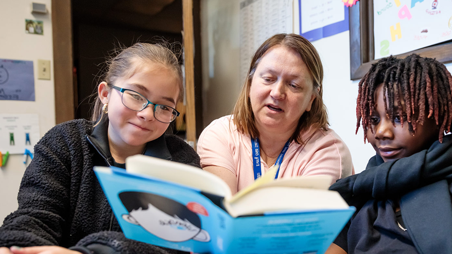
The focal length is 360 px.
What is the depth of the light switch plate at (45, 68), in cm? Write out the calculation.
Endpoints: (44, 59), (44, 80)
Physical size ≈ 12.7 cm
Size in pixels = 80 - 59 = 21 px
Depth = focal length * physical size / size in pixels = 360 * 12.7 / 21 = 217.7 cm
